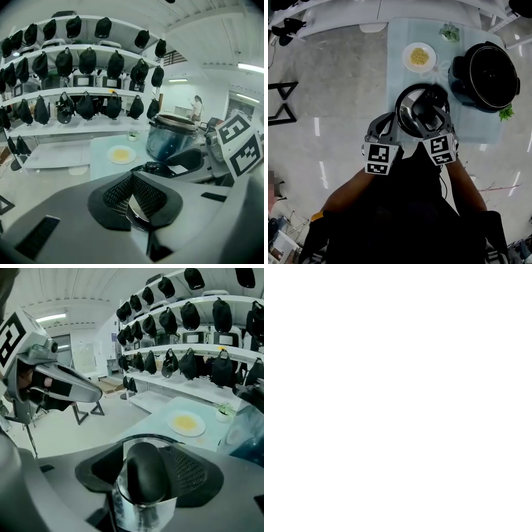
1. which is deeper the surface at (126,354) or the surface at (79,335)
surface at (79,335)
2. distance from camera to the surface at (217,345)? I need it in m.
0.37
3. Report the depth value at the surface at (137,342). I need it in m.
1.21
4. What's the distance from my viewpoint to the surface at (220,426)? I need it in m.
0.22
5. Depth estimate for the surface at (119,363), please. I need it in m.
1.41
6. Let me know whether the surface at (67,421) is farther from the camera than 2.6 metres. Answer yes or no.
no
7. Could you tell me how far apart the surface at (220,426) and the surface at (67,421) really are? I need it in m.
2.11
